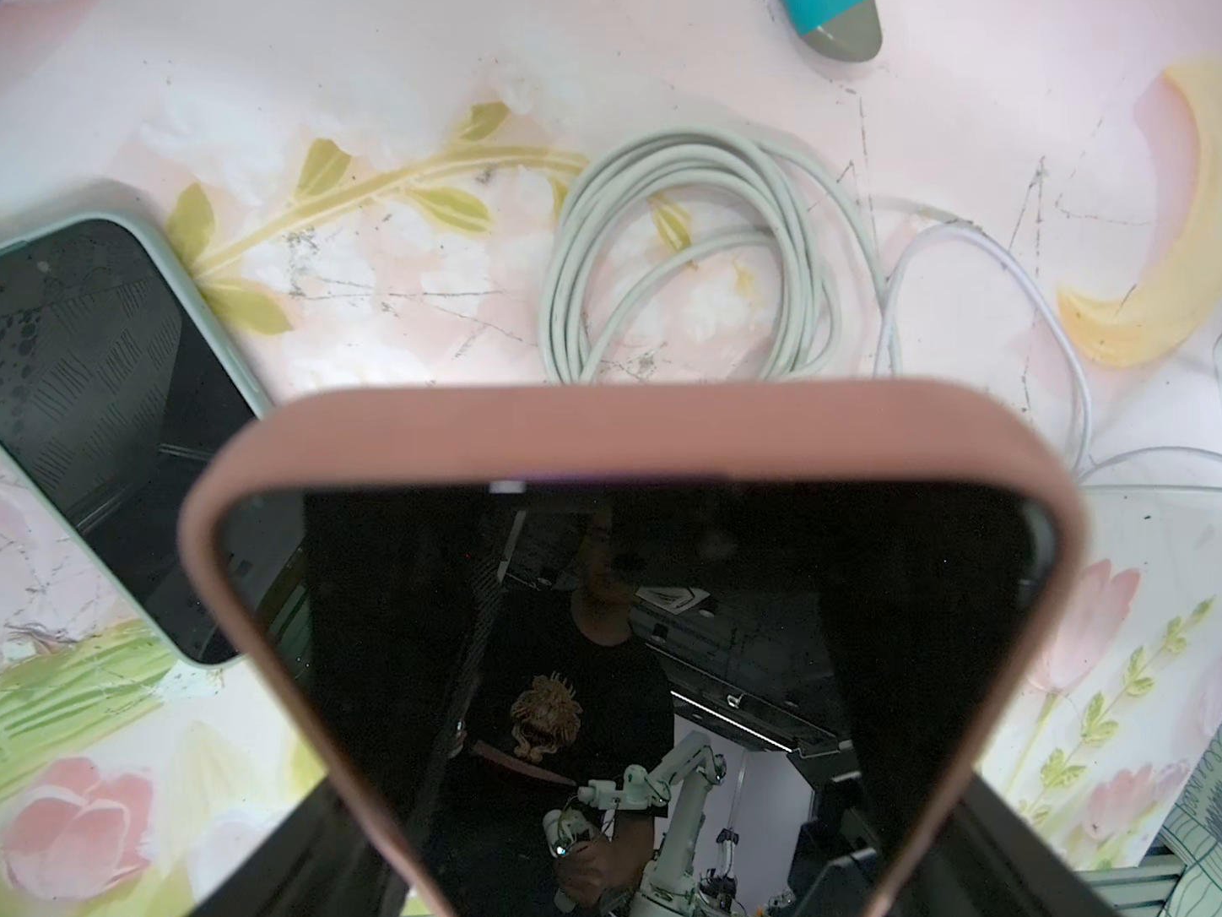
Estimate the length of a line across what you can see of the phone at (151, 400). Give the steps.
Physical size ≈ 7.9 cm
Edge pixels: (39, 496), (227, 337)
Apparent size = √((227 − 39)² + (496 − 337)²) = 246 px
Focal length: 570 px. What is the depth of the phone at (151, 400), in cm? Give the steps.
Distance from the camera = focal length × physical size ÷ apparent size = 570 × 7.9 ÷ 246 = 18.3 cm
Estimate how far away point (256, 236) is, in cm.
19.5
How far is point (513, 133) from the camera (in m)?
0.209
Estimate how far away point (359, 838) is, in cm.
7.2
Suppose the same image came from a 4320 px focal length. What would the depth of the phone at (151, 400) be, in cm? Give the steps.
Distance from the camera = focal length × physical size ÷ apparent size = 4320 × 7.9 ÷ 246 = 138.7 cm
